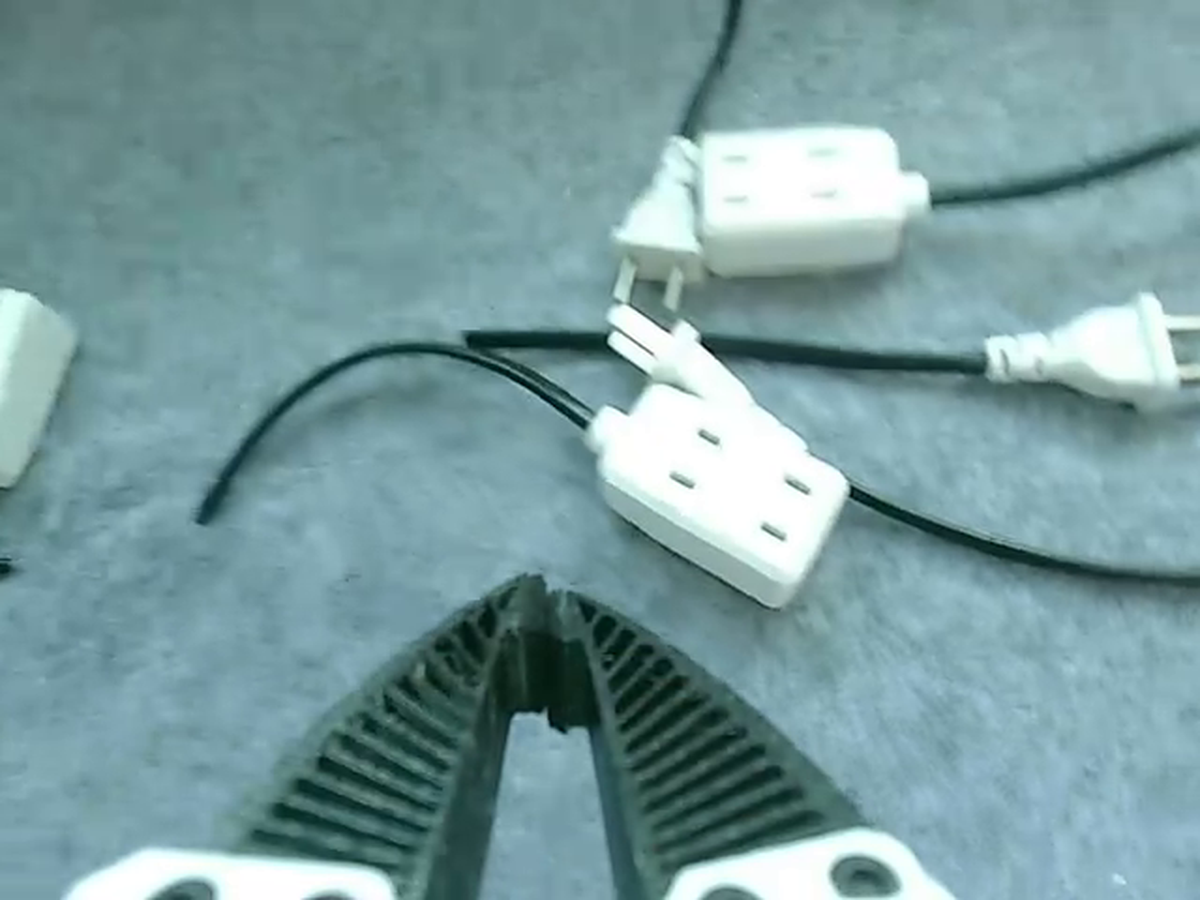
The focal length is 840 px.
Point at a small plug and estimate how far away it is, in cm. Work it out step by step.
Position in the image: (657, 239)
Edge pixels: (621, 224), (694, 224)
Size in the image = 694 - 621 = 73 px
Actual size ≈ 1.9 cm
Depth = focal length * actual size / size in the image = 840 * 1.9 / 73 = 21.9 cm
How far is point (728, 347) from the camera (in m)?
0.217
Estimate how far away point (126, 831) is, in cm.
19.1
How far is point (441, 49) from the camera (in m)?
0.269
